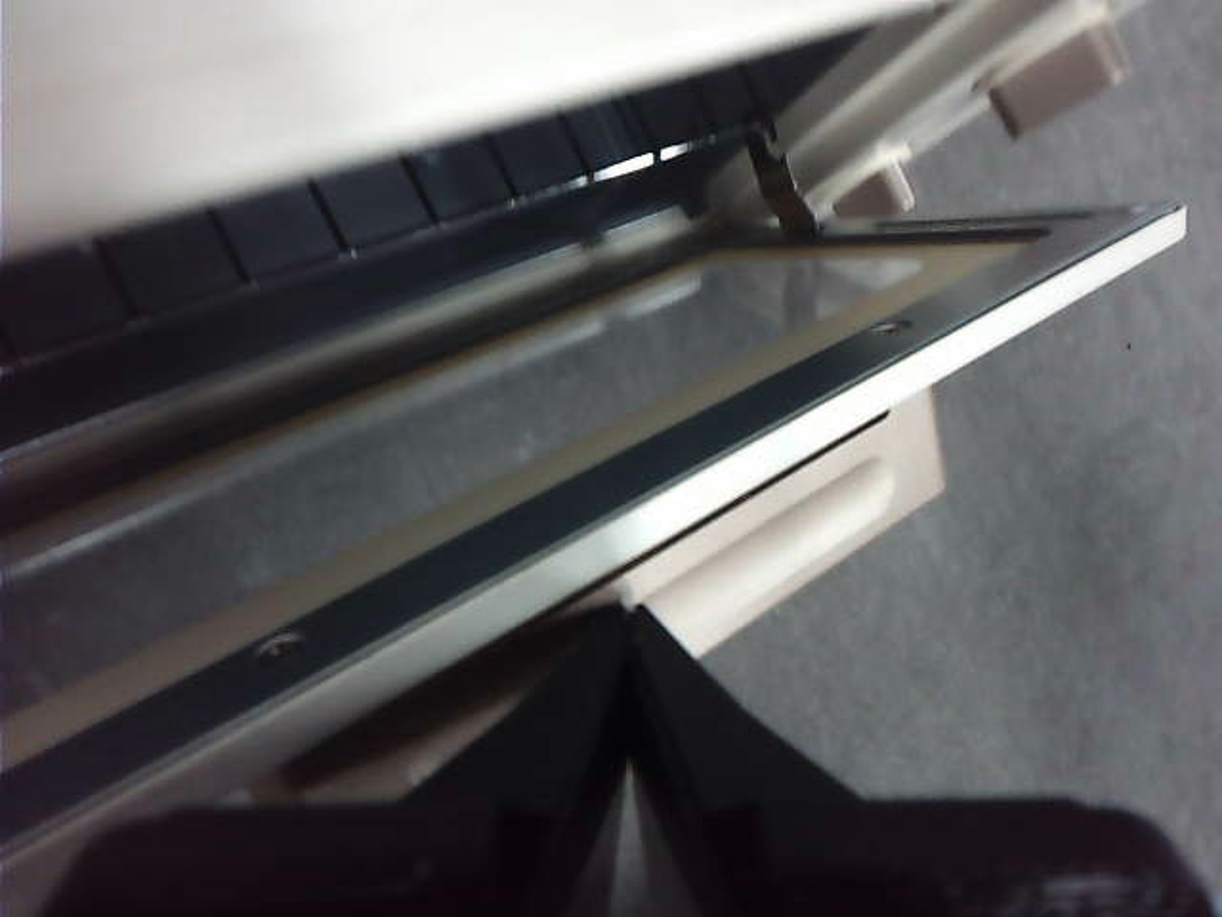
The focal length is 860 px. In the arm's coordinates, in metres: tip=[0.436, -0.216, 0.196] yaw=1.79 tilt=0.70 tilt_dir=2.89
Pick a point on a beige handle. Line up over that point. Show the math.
Beige handle: at (802, 554)
Spot straight below the gripper: (432, 679)
Gap right in the image ≈ 0.036 m
Gap up in the image ≈ 0.020 m
Image right, in the arm's axes = (cos(yaw), sin(yaw)) = (cos(1.79), sin(1.79)) = (-0.217, 0.976)
Image up, in the arm's axes = (-sin(yaw), cos(yaw)) = (-0.976, -0.217)
Move = gap right · image right + gap up · image up = 0.036 · (-0.217, 0.976) + 0.020 · (-0.976, -0.217) = (-0.027, 0.031) m
New position = tip + move = (0.436, -0.216) + (-0.027, 0.031) = (0.409, -0.185) m
Distance to move = √((-0.027)² + 0.031²) = 0.041 m
Lined up before the move (within 0.02 m)? 0.041 ≥ 0.02, so no
